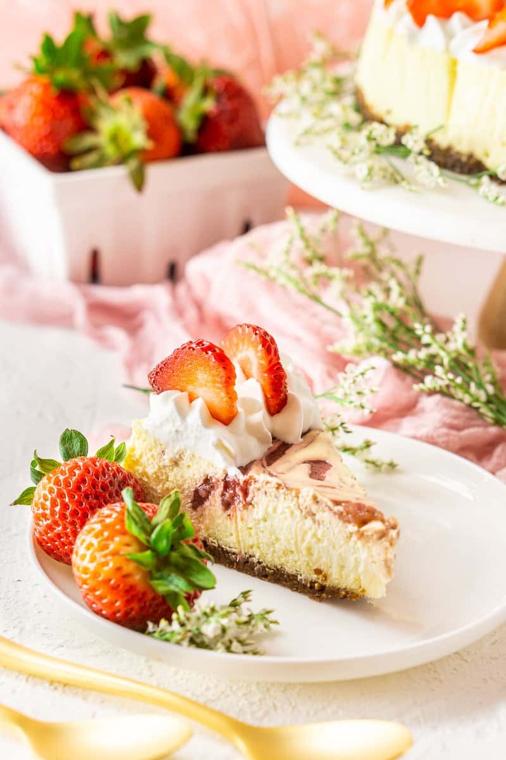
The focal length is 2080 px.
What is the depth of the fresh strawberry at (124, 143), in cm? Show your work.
Edge pixels: (66, 144), (181, 143)
Actual size: about 5.7 cm
Size in the image = sqrt((181 - 66)^2 + (144 - 143)^2) = 115 px
Distance from the camera = focal length * actual size / size in the image = 2080 * 5.7 / 115 = 103.1 cm
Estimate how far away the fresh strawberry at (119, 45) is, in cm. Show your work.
Edge pixels: (72, 26), (150, 26)
Actual size: about 4.0 cm
Size in the image = 150 - 72 = 78 px
Distance from the camera = focal length * actual size / size in the image = 2080 * 4.0 / 78 = 106.7 cm
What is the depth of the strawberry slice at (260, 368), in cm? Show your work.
Edge pixels: (232, 328), (286, 403)
Actual size: about 3.5 cm
Size in the image = sqrt((286 - 232)^2 + (403 - 328)^2) = 92 px
Distance from the camera = focal length * actual size / size in the image = 2080 * 3.5 / 92 = 79.1 cm
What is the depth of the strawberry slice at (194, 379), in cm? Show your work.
Edge pixels: (150, 373), (237, 413)
Actual size: about 3.6 cm
Size in the image = sqrt((237 - 150)^2 + (413 - 373)^2) = 96 px
Distance from the camera = focal length * actual size / size in the image = 2080 * 3.6 / 96 = 78.0 cm
